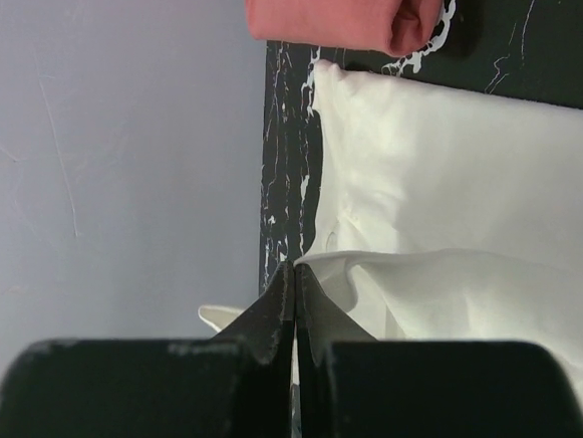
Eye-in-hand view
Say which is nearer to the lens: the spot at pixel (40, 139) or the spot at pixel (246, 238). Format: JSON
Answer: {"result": "spot at pixel (40, 139)"}
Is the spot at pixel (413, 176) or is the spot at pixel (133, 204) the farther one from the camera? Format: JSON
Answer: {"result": "spot at pixel (133, 204)"}
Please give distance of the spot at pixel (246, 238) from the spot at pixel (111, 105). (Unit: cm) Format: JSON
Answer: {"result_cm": 24.4}
